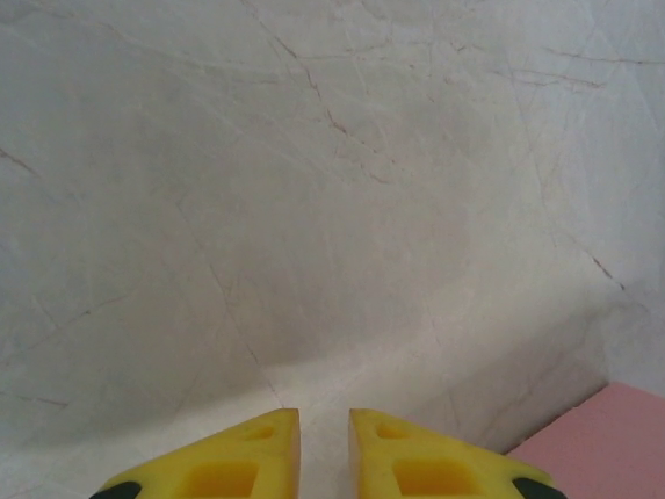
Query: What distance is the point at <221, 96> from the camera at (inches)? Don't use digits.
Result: four inches
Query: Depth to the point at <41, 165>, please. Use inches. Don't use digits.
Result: three inches
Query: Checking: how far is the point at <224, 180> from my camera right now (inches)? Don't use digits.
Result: four inches
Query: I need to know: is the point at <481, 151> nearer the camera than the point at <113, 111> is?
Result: no
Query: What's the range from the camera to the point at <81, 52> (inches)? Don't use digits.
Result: three inches
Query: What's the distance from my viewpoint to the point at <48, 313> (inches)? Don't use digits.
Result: three inches
